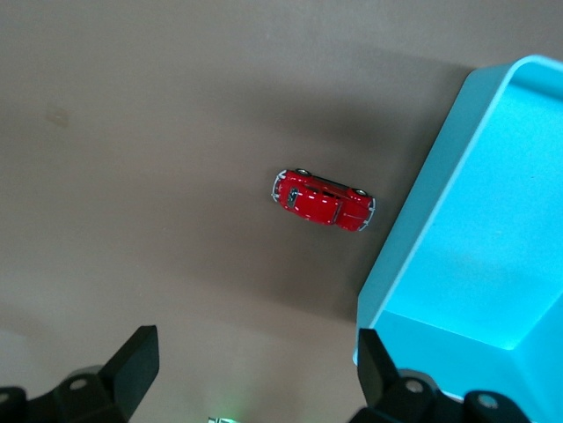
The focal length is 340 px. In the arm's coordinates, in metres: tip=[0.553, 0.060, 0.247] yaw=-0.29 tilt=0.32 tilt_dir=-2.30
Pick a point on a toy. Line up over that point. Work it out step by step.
Toy: pixel (319, 200)
Going straight down, the gripper lands at: (300, 188)
Offset right in the picture ≈ 0.022 m
Offset up in the picture ≈ -0.010 m
Picture right, in the arm's axes = (cos(yaw), sin(yaw)) = (cos(-0.29), sin(-0.29)) = (0.958, -0.286)
Picture up, in the arm's axes = (-sin(yaw), cos(yaw)) = (0.286, 0.958)
Move = offset right × picture right + offset up × picture up = 0.022 × (0.958, -0.286) + (-0.010) × (0.286, 0.958) = (0.018, -0.016) m
Target = tip + move = (0.553, 0.060) + (0.018, -0.016) = (0.571, 0.044) m
Length of the move = √(0.018² + (-0.016)²) = 0.024 m
Lined up before moving (within 0.02 m)? 0.024 ≥ 0.02, so no
